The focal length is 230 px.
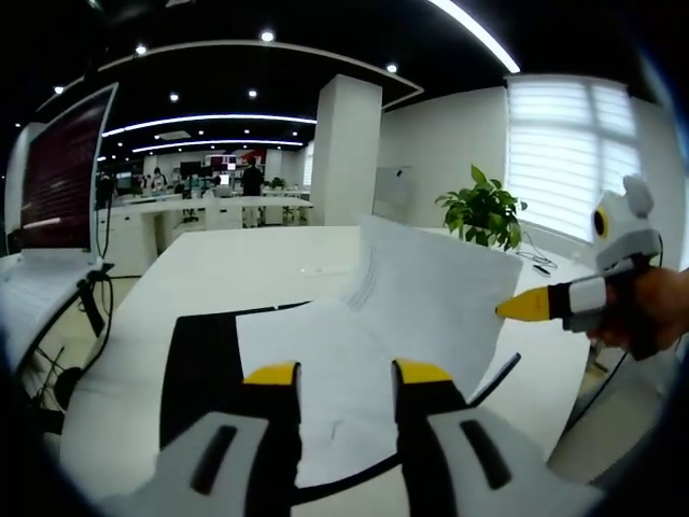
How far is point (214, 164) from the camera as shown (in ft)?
13.151

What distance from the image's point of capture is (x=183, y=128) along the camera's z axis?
3.997 metres

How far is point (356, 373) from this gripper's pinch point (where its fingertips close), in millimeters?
154

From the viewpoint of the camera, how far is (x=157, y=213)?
208.9 cm

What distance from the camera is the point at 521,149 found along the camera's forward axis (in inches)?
67.60

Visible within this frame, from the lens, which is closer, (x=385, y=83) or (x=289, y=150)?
(x=385, y=83)

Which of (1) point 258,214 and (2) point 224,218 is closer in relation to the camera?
(2) point 224,218

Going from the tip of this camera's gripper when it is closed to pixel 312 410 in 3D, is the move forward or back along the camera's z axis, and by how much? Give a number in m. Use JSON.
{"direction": "forward", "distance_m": 0.076}

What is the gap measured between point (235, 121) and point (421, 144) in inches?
188.62

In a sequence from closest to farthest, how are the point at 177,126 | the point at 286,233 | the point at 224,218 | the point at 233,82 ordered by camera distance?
the point at 286,233, the point at 224,218, the point at 233,82, the point at 177,126

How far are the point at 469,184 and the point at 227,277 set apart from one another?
9.260ft

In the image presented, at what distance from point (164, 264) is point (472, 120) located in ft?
10.836

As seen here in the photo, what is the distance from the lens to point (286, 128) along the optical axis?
564.0 centimetres

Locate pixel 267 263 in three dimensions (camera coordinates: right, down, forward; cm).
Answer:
(-21.5, 1.5, 59.3)

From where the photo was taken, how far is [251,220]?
4454 mm

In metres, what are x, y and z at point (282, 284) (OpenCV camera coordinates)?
(-0.139, 0.059, 0.478)

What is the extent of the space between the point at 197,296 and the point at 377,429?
39.6cm

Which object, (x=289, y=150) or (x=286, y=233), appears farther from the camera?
(x=289, y=150)

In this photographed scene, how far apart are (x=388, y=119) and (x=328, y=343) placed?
446.2 centimetres

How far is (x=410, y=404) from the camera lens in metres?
0.065

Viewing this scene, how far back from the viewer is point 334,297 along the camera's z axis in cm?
42.8

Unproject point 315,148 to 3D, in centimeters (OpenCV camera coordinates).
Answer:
(-44.2, -159.5, 300.3)

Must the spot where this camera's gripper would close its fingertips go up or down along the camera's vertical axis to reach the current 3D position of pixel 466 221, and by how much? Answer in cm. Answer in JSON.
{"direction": "up", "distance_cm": 20.6}

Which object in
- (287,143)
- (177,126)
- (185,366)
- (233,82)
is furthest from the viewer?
(287,143)

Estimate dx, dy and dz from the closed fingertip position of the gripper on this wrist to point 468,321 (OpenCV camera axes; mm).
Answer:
(113, 2, 72)

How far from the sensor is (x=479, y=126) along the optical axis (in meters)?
2.137

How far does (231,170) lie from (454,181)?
443.2 cm
